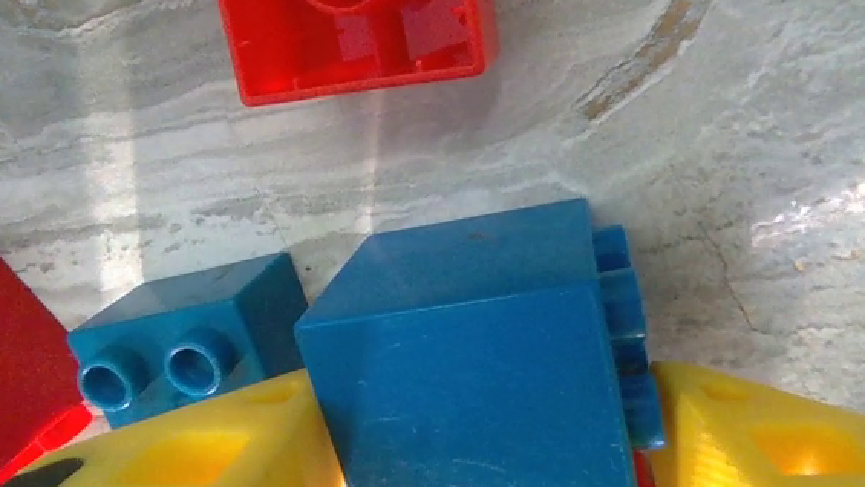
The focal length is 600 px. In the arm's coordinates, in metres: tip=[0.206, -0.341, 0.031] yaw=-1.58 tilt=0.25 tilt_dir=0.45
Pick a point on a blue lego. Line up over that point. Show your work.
Blue lego: pixel (472, 346)
Where the gripper would land: (493, 397)
Gap right in the image ≈ 0.000 m
Gap up in the image ≈ 0.018 m
Image right, in the arm's axes = (cos(yaw), sin(yaw)) = (cos(-1.58), sin(-1.58)) = (-0.009, -1.000)
Image up, in the arm's axes = (-sin(yaw), cos(yaw)) = (1.000, -0.009)
Move = gap right · image right + gap up · image up = 0.000 · (-0.009, -1.000) + 0.018 · (1.000, -0.009) = (0.018, 0.000) m
Goal = tip + move = (0.206, -0.341) + (0.018, 0.000) = (0.224, -0.341) m
Distance to move = √(0.018² + 0.000²) = 0.018 m
Lined up already (within 0.02 m)? 0.018 < 0.02, so yes
